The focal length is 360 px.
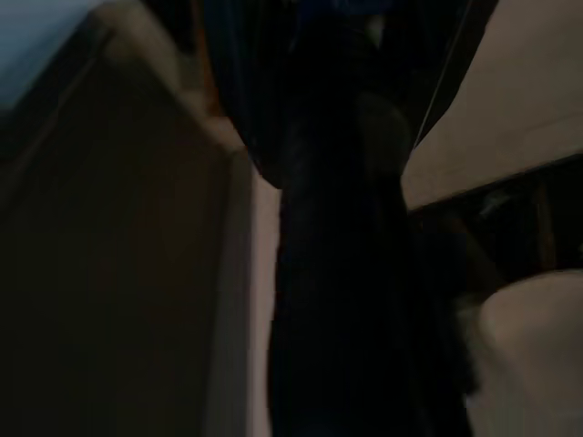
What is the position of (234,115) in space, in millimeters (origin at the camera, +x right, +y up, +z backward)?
(-13, 24, -81)

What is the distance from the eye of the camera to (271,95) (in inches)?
2.65

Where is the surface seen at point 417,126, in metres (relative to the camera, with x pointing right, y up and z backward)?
(0.027, 0.021, -0.076)

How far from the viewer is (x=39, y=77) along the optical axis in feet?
1.912

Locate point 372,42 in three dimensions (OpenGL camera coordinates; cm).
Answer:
(1.6, 3.6, -7.1)

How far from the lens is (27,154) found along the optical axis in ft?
1.727

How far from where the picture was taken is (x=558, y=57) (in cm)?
91.2

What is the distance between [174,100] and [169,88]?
0.030 m

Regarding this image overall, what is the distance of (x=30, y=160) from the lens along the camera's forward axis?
0.528 meters

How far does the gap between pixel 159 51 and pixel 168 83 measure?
0.075 metres

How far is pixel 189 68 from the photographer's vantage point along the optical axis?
82.0cm

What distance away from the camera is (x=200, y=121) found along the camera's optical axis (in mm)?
954

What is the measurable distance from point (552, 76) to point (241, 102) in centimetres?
117.8

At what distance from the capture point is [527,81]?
3.100 ft

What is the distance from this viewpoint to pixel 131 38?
2.704 feet
